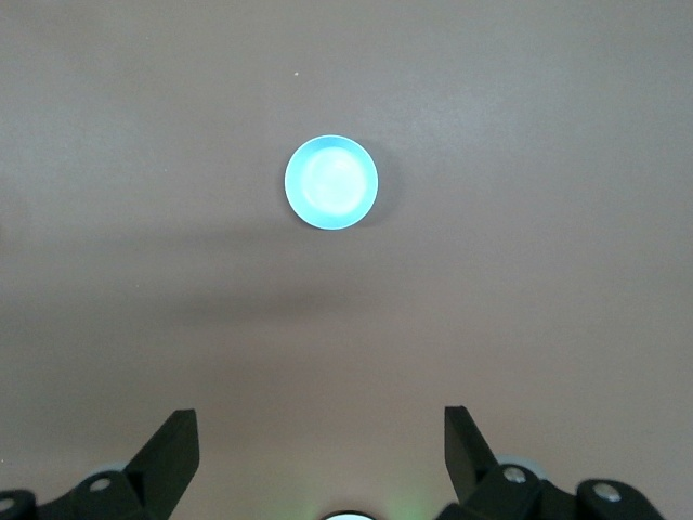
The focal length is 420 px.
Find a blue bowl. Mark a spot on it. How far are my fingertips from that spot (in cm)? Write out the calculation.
Where the fingertips would meet: at (321, 414), depth ≈ 16.4 cm
Blue bowl: at (330, 182), depth ≈ 57.8 cm
Forward = object depth − fingertip depth = 57.8 − 16.4 = 41.4 cm
Right of the fingertips ≈ -1.5 cm
Down from the fingertips ≈ -16.9 cm
Total distance = √(forward² + right² + down²) = √(41.4² + (-1.5)² + (-16.9)²) = 44.7 cm
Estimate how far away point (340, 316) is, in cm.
62.2
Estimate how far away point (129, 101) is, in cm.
56.6
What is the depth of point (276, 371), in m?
0.648
